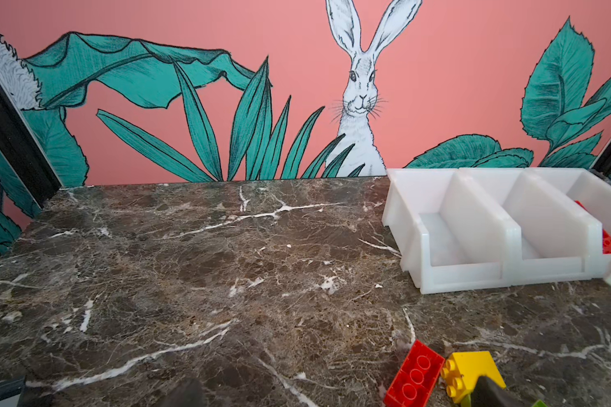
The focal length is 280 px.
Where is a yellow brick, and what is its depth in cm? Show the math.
Position in the image: (466, 366)
Edges: (445, 381), (495, 365)
Span in pixels = sqrt((495 - 445)^2 + (381 - 365)^2) = 52 px
Real span: about 4.8 cm
Depth = focal length * real span / span in pixels = 280 * 4.8 / 52 = 25.8 cm
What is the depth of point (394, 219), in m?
0.415
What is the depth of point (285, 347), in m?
0.290
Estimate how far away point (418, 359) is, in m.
0.266
